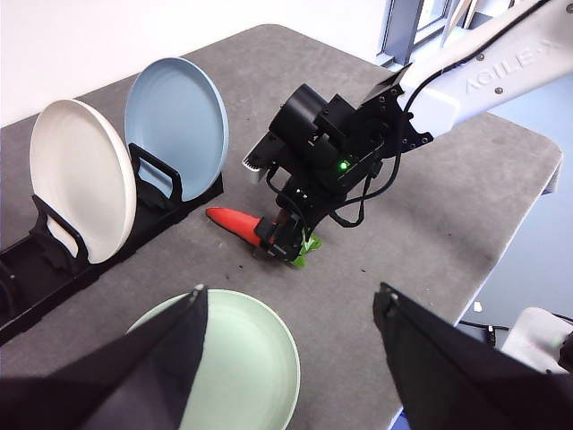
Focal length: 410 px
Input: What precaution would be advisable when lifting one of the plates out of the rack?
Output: Grip the rim gently and lift upwards.
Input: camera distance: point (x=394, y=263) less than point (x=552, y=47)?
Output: no
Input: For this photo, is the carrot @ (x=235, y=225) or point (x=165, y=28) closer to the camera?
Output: Should be the carrot @ (x=235, y=225).
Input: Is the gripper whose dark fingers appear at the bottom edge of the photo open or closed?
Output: It is open.
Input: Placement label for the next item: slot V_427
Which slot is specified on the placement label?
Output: Slot V_427
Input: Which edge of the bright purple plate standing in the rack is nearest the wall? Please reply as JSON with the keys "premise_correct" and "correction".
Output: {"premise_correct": false, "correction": "There is no bright purple plate in the rack; the plates standing there are cream and light blue."}
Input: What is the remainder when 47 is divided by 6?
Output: The remainder is 5.
